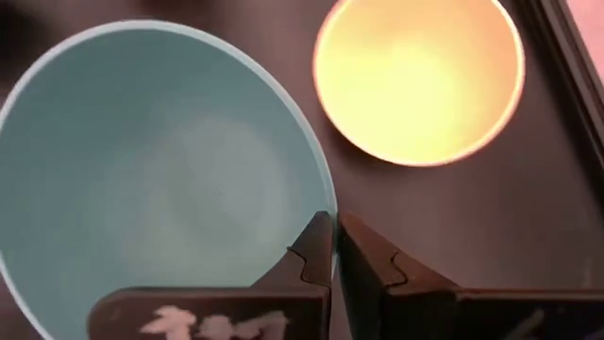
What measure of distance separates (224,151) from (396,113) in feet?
0.601

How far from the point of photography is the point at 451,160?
22.0cm

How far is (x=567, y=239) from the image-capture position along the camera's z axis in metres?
0.278

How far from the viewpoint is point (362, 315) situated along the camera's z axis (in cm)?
7.2

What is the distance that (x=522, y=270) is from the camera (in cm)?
28.0

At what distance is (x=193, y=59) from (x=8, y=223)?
0.361ft

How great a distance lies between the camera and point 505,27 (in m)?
0.224

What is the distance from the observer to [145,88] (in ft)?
0.455

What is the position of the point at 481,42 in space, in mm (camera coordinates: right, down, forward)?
(144, -104, 243)

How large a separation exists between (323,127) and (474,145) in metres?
0.139

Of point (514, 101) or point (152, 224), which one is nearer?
point (152, 224)

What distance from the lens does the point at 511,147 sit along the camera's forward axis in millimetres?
288

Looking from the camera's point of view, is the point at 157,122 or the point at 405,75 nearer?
the point at 157,122

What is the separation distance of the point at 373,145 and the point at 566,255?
0.217 metres

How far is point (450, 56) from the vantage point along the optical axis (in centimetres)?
27.0

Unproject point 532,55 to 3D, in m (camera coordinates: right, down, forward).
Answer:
(0.223, -0.113, 0.293)

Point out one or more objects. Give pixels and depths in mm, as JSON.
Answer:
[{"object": "peach-orange bowl", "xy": [421, 80], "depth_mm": 286}]

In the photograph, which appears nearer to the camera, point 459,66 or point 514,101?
point 514,101
